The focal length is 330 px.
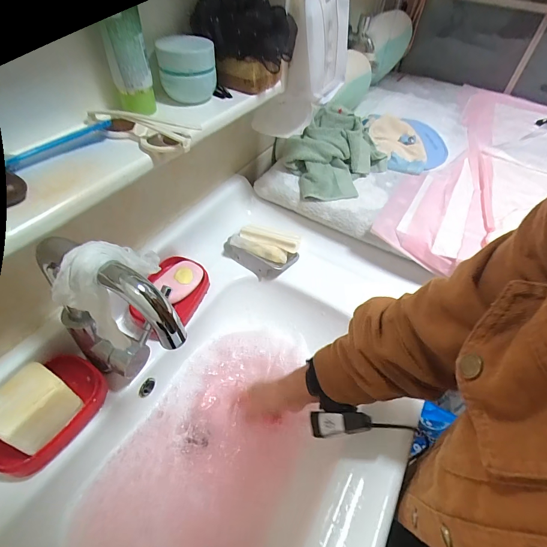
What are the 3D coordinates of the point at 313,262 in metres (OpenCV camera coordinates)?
(0.074, -0.020, 0.617)

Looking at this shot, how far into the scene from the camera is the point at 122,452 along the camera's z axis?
0.463 metres

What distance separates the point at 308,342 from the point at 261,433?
0.164 metres

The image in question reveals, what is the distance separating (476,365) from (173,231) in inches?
19.51

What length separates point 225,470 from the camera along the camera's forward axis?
0.470 metres

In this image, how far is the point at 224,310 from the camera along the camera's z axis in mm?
602

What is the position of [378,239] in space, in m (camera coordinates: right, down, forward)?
(0.181, -0.060, 0.578)

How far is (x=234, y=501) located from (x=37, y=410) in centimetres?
26.9

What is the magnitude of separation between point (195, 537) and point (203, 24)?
1.998 ft

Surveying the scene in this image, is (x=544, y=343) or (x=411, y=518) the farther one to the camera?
(x=411, y=518)

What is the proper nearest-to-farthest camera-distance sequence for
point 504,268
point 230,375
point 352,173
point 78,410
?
point 504,268
point 78,410
point 230,375
point 352,173

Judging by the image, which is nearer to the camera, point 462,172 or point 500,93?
point 462,172

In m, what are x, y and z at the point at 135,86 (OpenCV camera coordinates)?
(-0.144, -0.195, 0.349)

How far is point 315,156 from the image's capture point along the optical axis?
643 mm

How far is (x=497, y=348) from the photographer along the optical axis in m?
0.189

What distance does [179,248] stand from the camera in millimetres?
578

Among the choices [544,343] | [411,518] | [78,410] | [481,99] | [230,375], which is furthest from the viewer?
[481,99]

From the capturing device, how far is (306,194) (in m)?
0.615

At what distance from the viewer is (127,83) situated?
0.346m

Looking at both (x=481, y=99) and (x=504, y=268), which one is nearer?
(x=504, y=268)

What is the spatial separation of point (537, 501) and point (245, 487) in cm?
38.9

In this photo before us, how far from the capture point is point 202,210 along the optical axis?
2.008ft

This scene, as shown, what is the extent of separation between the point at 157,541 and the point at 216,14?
2.042 feet
